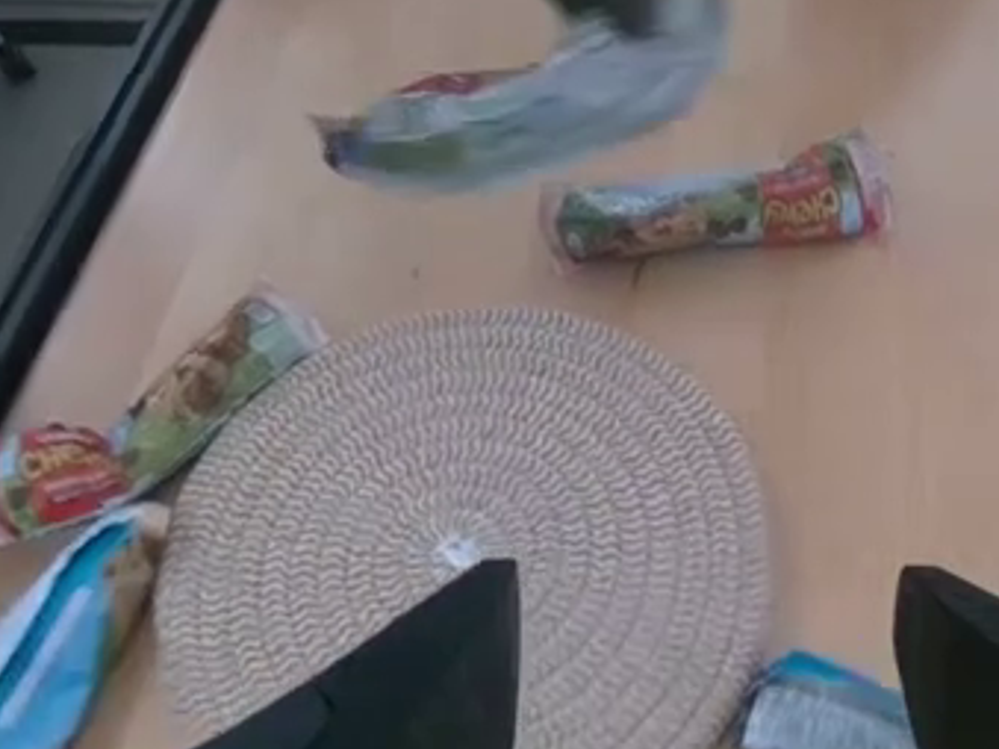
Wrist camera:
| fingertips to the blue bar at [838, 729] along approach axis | 12.1cm |
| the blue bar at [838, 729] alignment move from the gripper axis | 4.8cm right, 10.3cm down |
